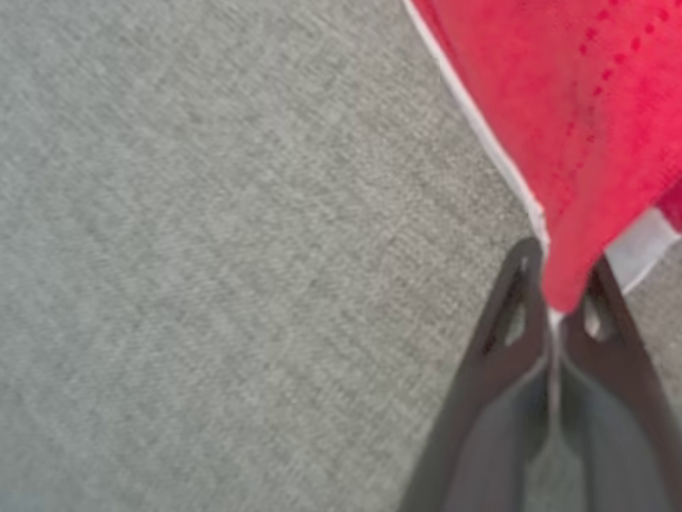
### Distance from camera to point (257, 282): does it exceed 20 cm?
No.

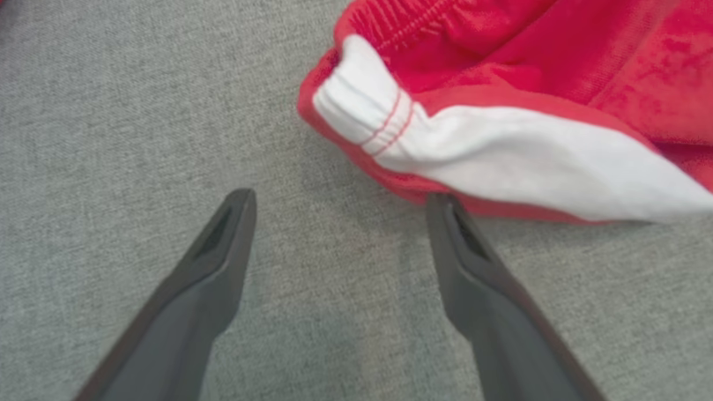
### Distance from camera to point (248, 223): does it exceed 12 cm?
No.

